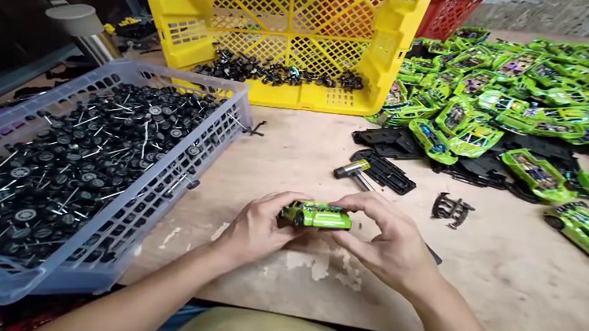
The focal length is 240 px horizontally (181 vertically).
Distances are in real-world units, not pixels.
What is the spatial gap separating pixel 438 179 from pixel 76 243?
20.47 inches

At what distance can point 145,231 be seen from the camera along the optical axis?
365 mm

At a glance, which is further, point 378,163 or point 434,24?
point 434,24

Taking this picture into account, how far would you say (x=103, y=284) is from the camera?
1.084ft

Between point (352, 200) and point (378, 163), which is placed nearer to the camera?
point (352, 200)

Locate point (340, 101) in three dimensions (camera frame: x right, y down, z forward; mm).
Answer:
(110, -203, 560)

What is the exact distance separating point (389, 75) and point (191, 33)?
45.3 cm

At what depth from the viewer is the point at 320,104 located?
0.547 m

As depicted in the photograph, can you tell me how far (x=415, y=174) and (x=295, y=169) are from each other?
220 mm

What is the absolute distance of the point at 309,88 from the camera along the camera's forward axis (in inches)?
22.81

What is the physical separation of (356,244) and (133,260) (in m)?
0.302

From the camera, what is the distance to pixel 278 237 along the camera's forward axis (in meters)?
0.301

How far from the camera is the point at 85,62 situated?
624 mm

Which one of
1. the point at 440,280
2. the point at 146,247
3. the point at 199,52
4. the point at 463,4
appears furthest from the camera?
the point at 463,4

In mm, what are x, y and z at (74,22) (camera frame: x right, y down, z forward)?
(-401, -344, 384)

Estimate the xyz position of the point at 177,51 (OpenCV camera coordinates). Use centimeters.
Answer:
(-24.9, -32.2, 46.9)

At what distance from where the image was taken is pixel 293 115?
21.34 inches

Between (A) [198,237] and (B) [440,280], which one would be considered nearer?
(B) [440,280]

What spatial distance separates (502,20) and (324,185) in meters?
2.271

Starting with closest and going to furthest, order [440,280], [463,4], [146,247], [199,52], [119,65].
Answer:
[440,280] < [146,247] < [119,65] < [199,52] < [463,4]

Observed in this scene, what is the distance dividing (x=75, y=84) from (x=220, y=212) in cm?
39.2

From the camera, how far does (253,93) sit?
59.1 cm

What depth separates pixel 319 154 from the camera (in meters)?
0.477
